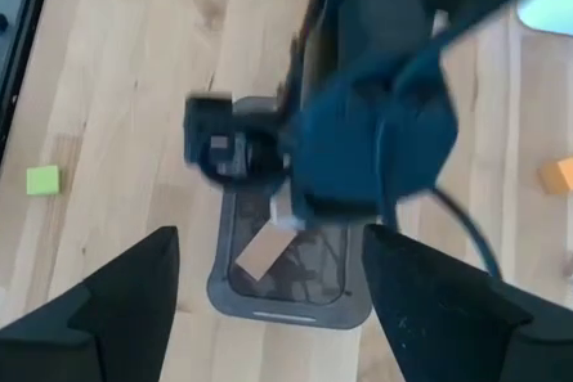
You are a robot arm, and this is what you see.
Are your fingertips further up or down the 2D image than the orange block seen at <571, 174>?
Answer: Down
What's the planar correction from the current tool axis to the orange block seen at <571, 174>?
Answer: 0.321 m to the right / 0.081 m down
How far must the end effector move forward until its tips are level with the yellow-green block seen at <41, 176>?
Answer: Roughly 0.335 m
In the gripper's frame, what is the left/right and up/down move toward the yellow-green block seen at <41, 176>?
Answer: 0.218 m to the left / 0.104 m down
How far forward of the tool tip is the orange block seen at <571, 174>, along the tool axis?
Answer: Roughly 0.281 m
